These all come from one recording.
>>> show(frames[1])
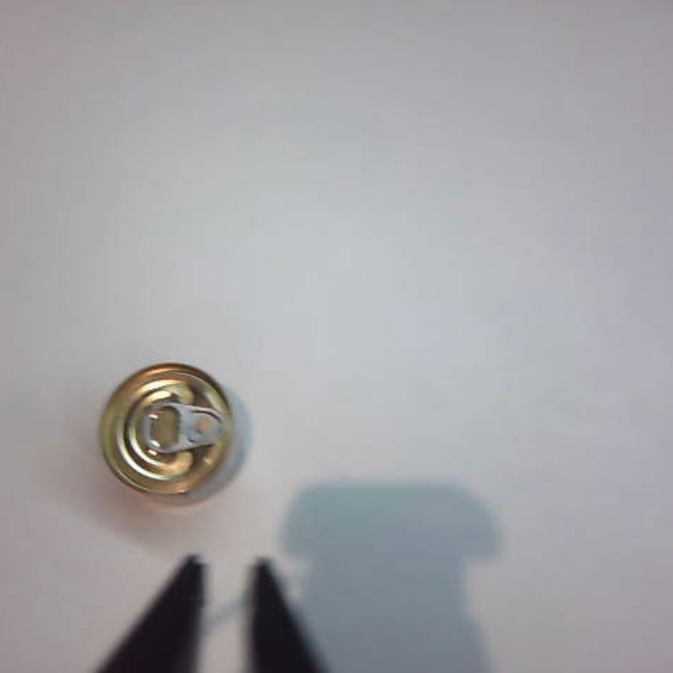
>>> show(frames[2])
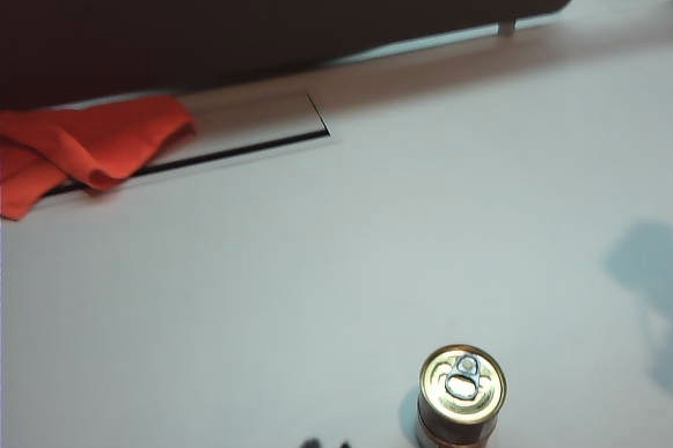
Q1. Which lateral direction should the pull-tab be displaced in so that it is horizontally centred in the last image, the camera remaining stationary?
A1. Left

